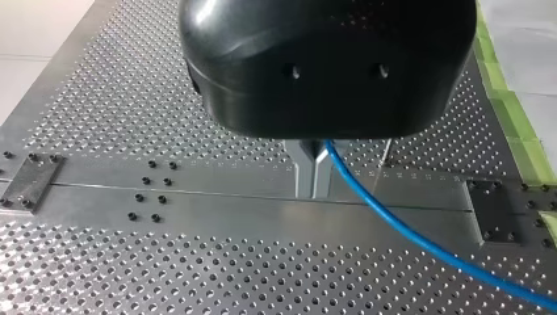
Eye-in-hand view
### Who's farther from the camera here, pixel (477,116) or pixel (300,288)? Use a full sentence.
Comparing pixel (300,288) and pixel (477,116), the more distant object is pixel (477,116).

### With pixel (251,288) as zero, what's the depth of pixel (453,139)? Use a full sentence.
The front-to-back separation from pixel (251,288) back to pixel (453,139) is 16.2 centimetres.

### From the camera's point of view, which is nearer: pixel (76,214) or pixel (535,116)? Use a full sentence.
Comparing pixel (76,214) and pixel (535,116), the smaller distance from the camera belongs to pixel (76,214).

